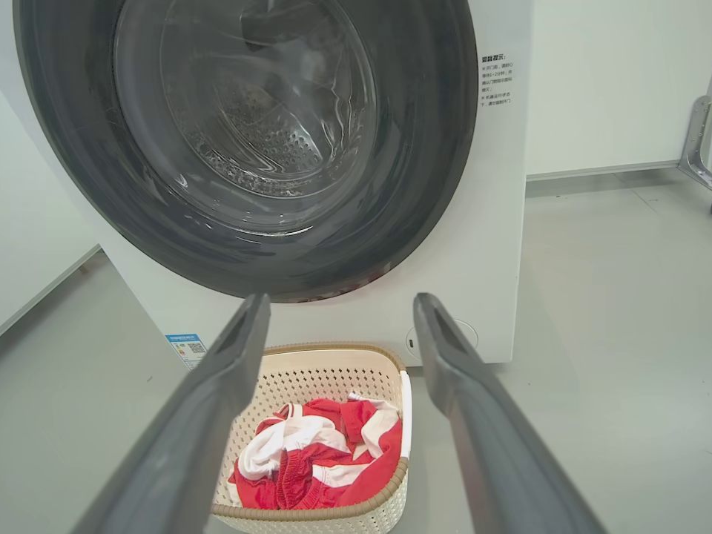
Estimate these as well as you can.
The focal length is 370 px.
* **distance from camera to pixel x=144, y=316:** 1001mm
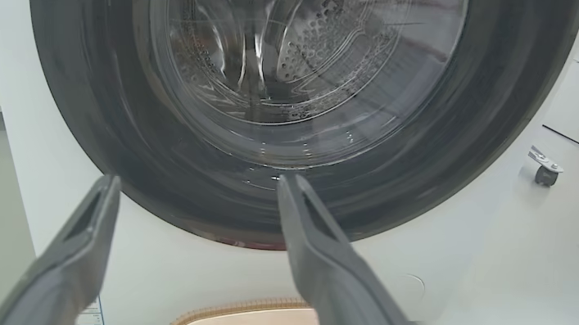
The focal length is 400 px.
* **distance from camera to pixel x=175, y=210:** 406mm
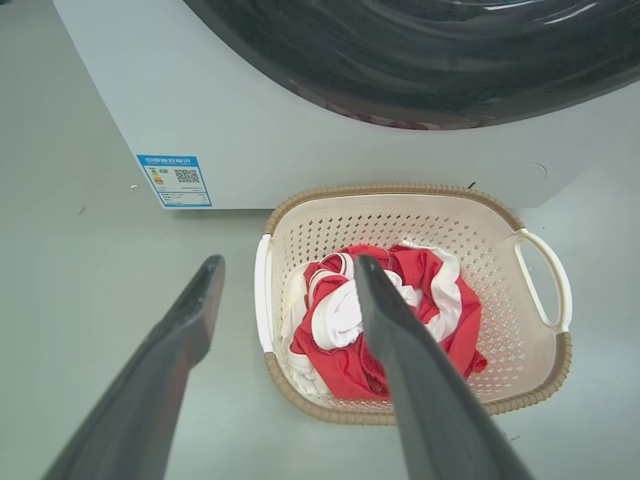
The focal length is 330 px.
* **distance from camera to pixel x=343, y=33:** 241mm
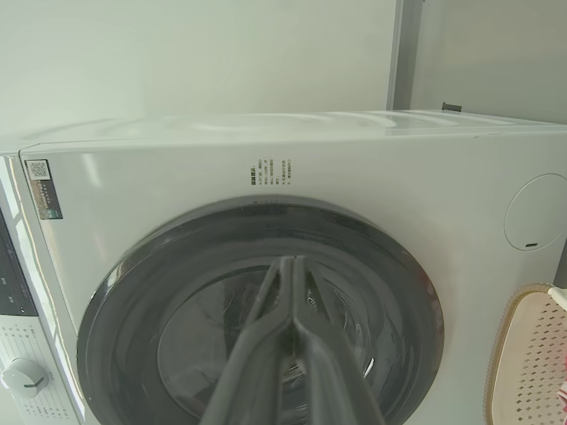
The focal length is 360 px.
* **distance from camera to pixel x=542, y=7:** 542mm
